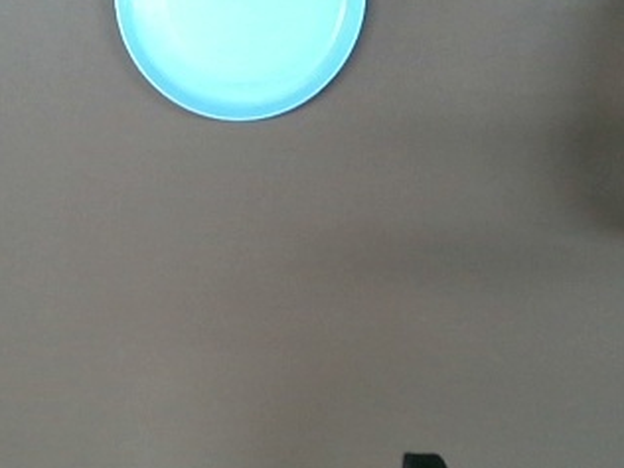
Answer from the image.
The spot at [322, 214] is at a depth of 0.62 meters.
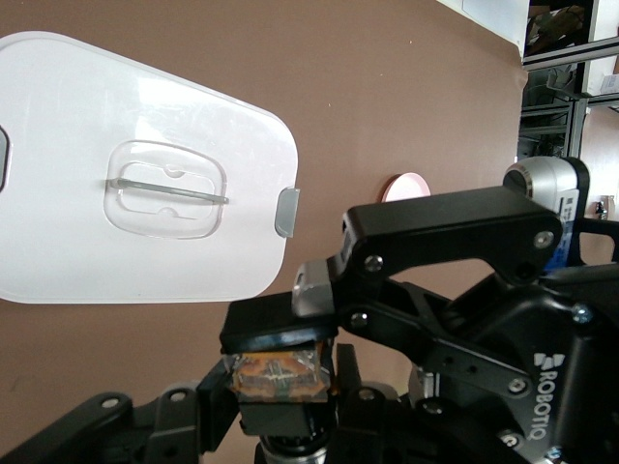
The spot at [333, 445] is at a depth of 0.09 meters.
